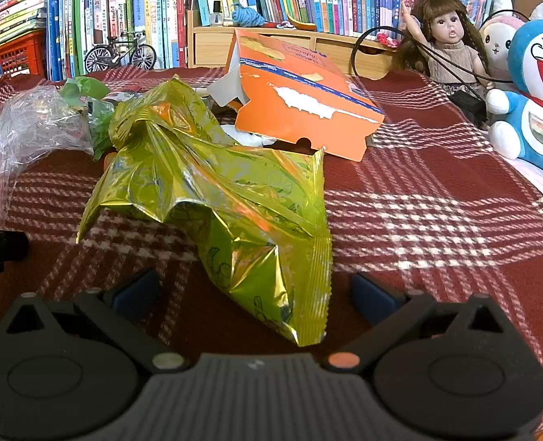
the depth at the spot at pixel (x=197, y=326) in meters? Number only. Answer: 0.130
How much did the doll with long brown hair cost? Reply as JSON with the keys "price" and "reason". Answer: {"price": null, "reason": "I can't tell what the doll cost from the photo"}
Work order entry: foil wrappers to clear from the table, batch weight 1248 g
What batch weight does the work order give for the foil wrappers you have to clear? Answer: 1248 g
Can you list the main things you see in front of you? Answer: I see a shiny yellow-gold foil wrapper, an orange carton, clear plastic wrap, a small black bicycle, rows of books, a doll, a blue and white toy and a brown and white patterned cloth, with my black gripper fingers at the bottom.
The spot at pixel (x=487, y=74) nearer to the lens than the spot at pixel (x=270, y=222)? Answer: No.
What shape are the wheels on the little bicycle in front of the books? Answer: Round, like circles.
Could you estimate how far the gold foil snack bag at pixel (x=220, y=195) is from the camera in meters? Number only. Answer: 0.110
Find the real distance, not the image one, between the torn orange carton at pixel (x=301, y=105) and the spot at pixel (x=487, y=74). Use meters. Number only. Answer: 0.453
